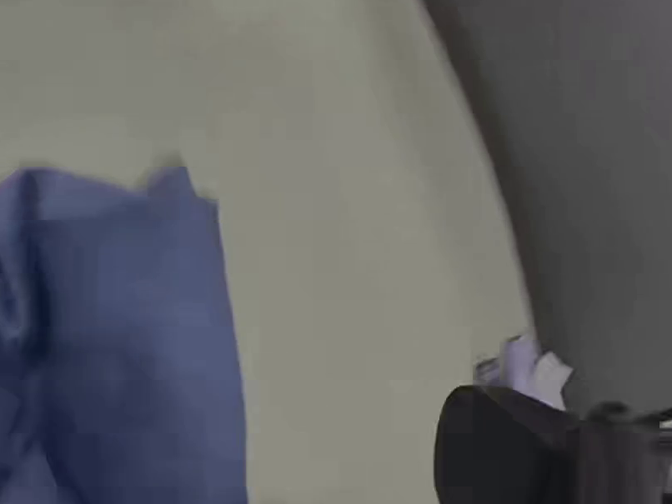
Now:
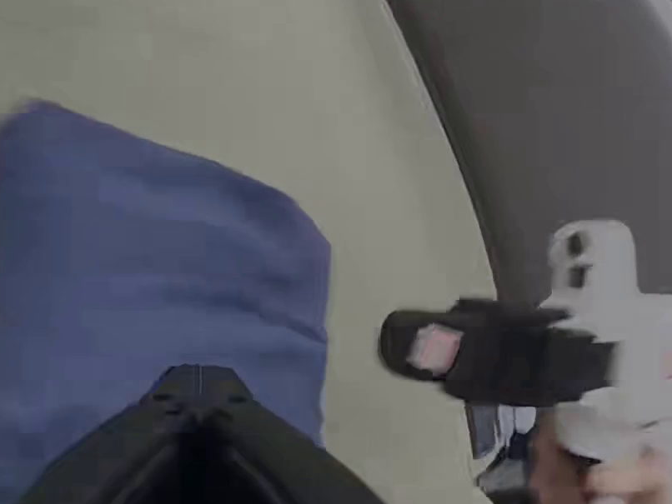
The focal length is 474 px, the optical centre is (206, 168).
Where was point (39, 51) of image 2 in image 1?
out of view
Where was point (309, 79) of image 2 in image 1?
[285, 39]
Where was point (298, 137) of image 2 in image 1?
[263, 113]
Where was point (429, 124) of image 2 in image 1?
[444, 91]
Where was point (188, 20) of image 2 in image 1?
out of view
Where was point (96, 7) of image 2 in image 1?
out of view
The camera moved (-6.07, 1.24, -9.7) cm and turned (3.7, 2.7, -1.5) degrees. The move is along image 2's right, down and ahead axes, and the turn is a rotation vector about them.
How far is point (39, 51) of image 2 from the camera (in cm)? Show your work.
In image 1: out of view, so can't triangulate
Depth ≈ 27.0 cm
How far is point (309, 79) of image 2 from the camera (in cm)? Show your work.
In image 1: (285, 39)
Lens distortion: small
Without the rotation = (285, 39) rotated by (-3.7, -2.7, 1.5) degrees = (264, 74)
Parallax in x = 264 − 309 = -45 px
Pixels from centre = 264 − 206 = 58 px
Depth = (focal length × move right − pixels from centre × move ahead) / parallax = (474 × (-6.07) − 58 × (-9.7)) / (-45) = (-2877.18 − (-562.6)) / (-45) = -2314.58 / (-45) = 51.4 cm
